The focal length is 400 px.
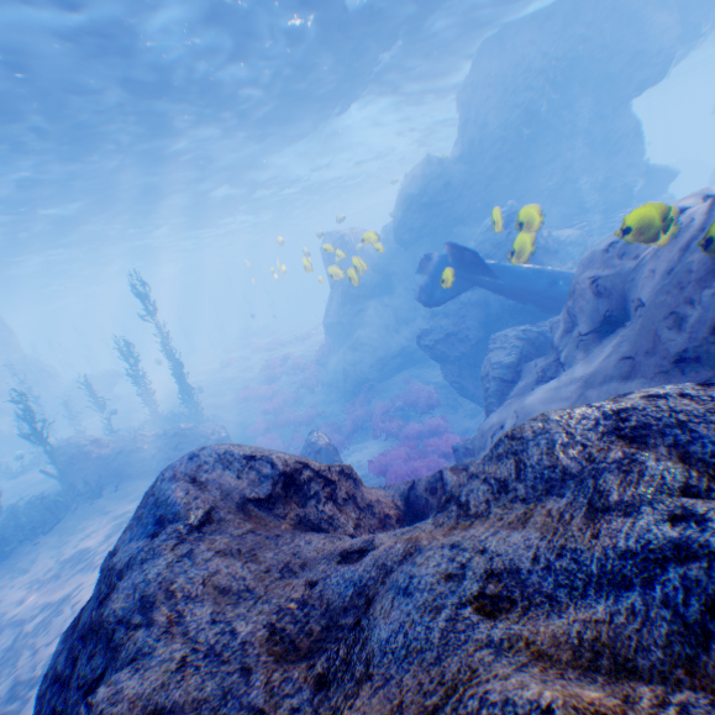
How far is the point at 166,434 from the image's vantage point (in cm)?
1559

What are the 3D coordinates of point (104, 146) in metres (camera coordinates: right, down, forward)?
(-11.03, -9.15, 17.16)

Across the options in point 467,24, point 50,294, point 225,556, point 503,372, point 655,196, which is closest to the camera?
point 225,556

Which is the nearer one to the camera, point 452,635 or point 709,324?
point 452,635

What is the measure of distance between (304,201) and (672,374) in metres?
44.2

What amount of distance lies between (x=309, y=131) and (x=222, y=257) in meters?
49.9

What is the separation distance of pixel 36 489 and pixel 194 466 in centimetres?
1860

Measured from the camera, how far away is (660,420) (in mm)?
1927

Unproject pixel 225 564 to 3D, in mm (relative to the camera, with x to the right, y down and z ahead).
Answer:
(-750, 1176, 2175)

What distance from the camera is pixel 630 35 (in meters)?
18.7

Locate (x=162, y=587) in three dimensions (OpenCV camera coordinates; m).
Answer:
(-1.04, 1.23, 2.04)

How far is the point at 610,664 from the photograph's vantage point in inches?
41.8

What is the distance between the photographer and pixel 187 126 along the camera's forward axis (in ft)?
58.9

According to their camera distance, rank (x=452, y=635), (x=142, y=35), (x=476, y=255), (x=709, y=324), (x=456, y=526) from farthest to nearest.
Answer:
1. (x=142, y=35)
2. (x=476, y=255)
3. (x=709, y=324)
4. (x=456, y=526)
5. (x=452, y=635)

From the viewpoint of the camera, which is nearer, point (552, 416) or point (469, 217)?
point (552, 416)

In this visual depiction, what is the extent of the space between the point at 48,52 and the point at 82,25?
142cm

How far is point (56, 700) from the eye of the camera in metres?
1.94

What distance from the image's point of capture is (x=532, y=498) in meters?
1.83

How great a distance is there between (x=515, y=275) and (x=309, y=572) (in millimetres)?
11769

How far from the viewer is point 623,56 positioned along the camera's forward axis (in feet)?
62.3

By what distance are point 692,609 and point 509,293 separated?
1201 centimetres

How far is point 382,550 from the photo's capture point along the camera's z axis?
203cm
